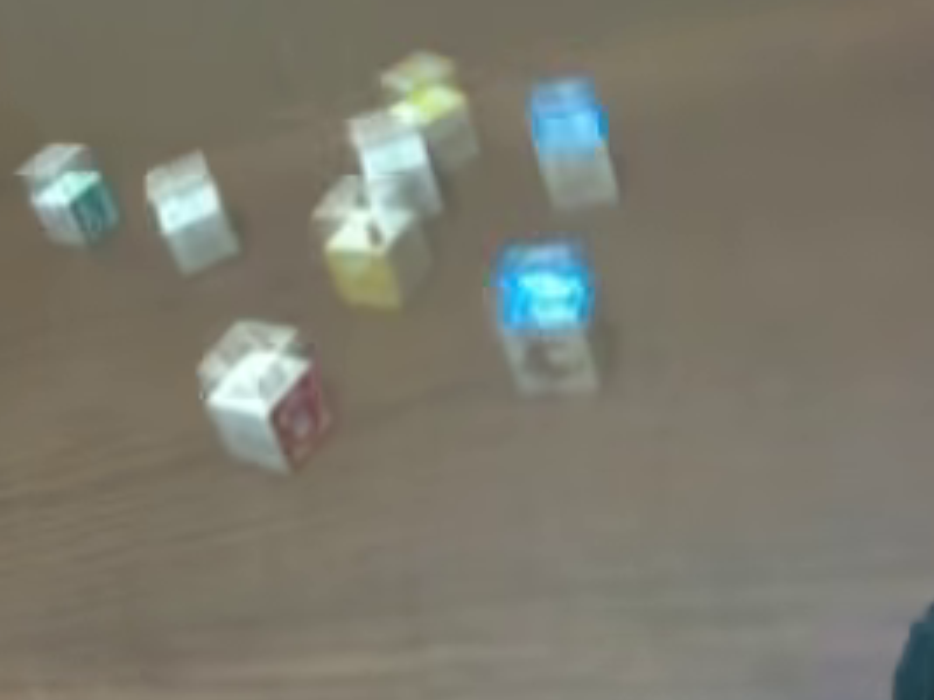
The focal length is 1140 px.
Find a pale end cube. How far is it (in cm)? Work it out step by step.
Position in the image: (267, 404)
Endpoints: (235, 456), (308, 362)
Apparent span = sqrt((308 - 235)^2 + (456 - 362)^2) = 119 px
Physical span: about 4.4 cm
Depth = focal length * physical span / apparent span = 1140 * 4.4 / 119 = 42.2 cm
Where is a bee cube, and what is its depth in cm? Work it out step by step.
Position in the image: (547, 281)
Endpoints: (545, 243), (545, 393)
Apparent span = 393 - 243 = 150 px
Physical span: about 5.3 cm
Depth = focal length * physical span / apparent span = 1140 * 5.3 / 150 = 40.3 cm
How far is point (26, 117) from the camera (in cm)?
69.2
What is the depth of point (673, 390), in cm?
38.1
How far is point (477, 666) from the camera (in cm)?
31.2
